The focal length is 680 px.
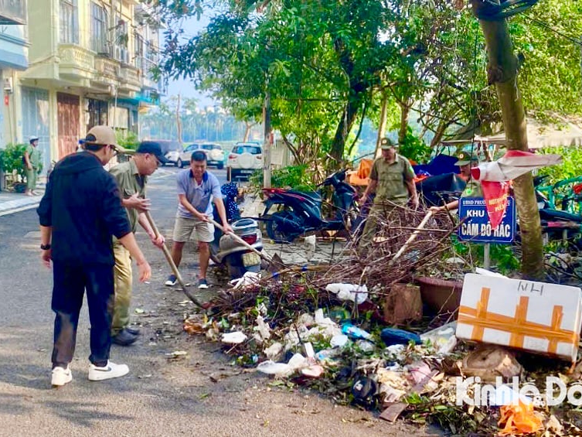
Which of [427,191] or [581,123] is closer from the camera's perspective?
[427,191]

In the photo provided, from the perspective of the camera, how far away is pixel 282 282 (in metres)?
6.61

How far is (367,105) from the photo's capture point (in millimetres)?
14772

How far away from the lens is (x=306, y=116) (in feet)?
52.9

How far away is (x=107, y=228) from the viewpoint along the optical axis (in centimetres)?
487

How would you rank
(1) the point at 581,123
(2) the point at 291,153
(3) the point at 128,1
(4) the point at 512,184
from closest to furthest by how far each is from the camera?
(4) the point at 512,184
(1) the point at 581,123
(2) the point at 291,153
(3) the point at 128,1

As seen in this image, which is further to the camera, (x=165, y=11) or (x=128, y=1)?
(x=128, y=1)

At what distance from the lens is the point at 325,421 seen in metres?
4.36

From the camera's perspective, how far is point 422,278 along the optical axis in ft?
20.8

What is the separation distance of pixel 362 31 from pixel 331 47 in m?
1.30

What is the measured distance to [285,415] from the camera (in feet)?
14.6

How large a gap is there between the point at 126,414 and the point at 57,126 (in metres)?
26.3

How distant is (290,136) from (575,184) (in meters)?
8.36

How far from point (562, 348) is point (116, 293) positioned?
3556 mm

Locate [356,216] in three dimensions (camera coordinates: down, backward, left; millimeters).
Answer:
(-23, -10049, -971)

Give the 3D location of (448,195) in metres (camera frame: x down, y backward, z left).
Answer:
(-0.35, -10.35, -2.40)

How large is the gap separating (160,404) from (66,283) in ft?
3.64

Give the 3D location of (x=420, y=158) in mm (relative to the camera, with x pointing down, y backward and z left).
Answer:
(-1415, -15944, -3047)

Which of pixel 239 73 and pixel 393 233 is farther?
pixel 239 73

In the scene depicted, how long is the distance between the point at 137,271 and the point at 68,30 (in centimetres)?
2167

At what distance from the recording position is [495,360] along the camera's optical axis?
4.76 metres

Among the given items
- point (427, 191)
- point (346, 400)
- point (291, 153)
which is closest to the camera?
point (346, 400)

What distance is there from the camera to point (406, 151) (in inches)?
629
